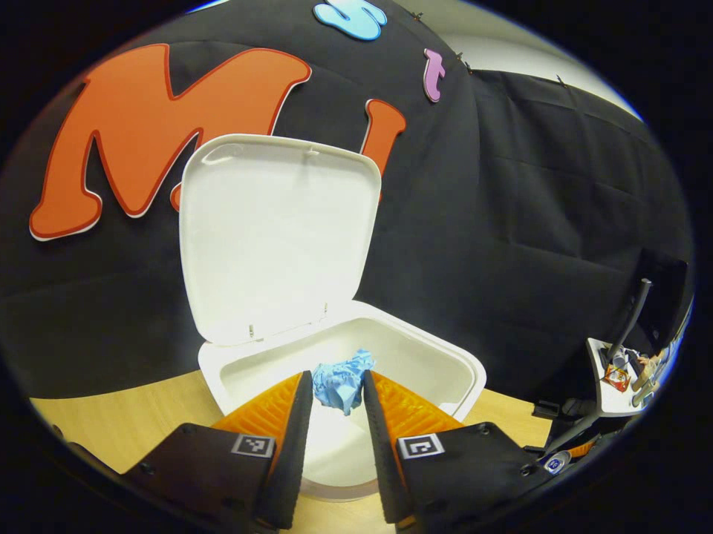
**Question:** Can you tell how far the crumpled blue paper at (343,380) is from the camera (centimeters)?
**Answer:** approximately 12.5 centimeters

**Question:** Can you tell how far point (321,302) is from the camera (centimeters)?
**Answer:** approximately 27.1 centimeters

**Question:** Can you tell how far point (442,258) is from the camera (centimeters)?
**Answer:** approximately 77.6 centimeters

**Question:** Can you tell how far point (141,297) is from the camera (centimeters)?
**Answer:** approximately 22.6 centimeters

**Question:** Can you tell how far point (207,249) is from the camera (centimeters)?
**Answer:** approximately 14.8 centimeters

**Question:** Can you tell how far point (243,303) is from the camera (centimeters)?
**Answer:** approximately 19.0 centimeters

